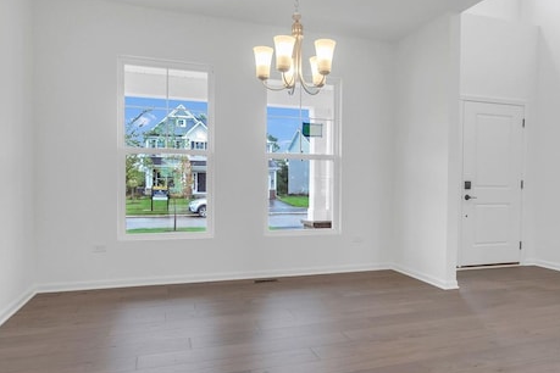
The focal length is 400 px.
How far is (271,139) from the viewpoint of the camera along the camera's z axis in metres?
4.59

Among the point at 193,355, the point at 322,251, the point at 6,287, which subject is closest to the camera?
the point at 193,355

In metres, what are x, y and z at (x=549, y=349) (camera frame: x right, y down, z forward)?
(1.75, 1.06, 2.55)

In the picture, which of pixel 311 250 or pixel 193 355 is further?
pixel 311 250

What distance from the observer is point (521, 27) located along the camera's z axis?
498 centimetres

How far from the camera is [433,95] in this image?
163 inches

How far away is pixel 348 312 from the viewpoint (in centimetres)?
334

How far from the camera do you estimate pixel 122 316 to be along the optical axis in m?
3.32

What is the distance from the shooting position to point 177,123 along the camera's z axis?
14.2ft

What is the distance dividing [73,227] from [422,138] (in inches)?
144

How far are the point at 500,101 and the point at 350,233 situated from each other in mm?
2580

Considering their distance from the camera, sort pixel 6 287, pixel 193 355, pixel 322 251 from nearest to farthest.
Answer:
pixel 193 355
pixel 6 287
pixel 322 251

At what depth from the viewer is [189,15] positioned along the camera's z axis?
4.21 meters

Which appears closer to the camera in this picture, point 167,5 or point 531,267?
point 167,5

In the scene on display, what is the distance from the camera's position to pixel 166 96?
4267 millimetres

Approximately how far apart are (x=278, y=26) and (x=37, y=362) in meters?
3.66

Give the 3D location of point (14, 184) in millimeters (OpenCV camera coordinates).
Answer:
(-2138, -22, 3460)

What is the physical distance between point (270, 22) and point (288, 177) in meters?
1.73

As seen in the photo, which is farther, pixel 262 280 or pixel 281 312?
pixel 262 280

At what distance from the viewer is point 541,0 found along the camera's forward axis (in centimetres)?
496

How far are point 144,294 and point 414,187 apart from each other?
9.87 ft

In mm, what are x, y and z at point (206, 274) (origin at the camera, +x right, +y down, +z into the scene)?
(-753, 922, 4365)

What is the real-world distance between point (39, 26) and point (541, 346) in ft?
16.0
